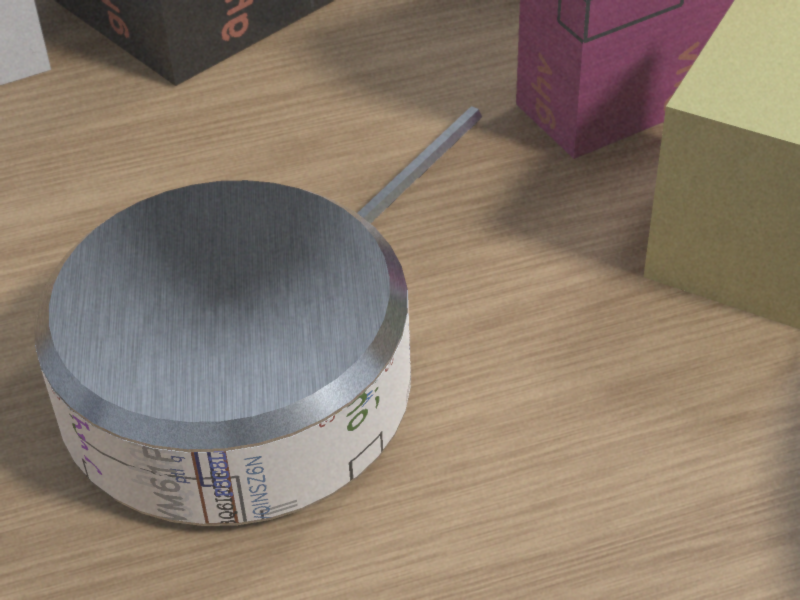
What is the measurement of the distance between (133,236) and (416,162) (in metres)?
0.10

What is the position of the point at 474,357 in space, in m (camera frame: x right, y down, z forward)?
(0.018, 0.014, 0.353)

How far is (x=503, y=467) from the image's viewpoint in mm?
329

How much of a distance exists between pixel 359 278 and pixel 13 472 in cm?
9.3

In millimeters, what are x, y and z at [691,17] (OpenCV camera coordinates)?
(80, -78, 392)

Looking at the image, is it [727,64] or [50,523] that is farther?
[727,64]

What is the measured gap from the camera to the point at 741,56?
34.4 cm

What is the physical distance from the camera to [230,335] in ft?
1.02

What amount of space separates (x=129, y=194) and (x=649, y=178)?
5.75 inches

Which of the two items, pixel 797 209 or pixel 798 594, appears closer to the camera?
pixel 798 594

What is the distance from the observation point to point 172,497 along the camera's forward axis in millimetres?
308

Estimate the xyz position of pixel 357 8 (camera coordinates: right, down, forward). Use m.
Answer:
(-0.014, -0.095, 0.462)

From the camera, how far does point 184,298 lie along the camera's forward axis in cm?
32.1

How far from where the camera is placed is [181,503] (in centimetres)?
31.0

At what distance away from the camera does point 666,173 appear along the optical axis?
34.5 cm

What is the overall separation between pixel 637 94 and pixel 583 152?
0.02 metres

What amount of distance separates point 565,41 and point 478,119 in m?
0.04

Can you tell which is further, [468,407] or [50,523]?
[468,407]

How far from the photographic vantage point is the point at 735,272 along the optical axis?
35.5 centimetres

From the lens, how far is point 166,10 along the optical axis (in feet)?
1.36

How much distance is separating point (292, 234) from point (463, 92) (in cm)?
11.4
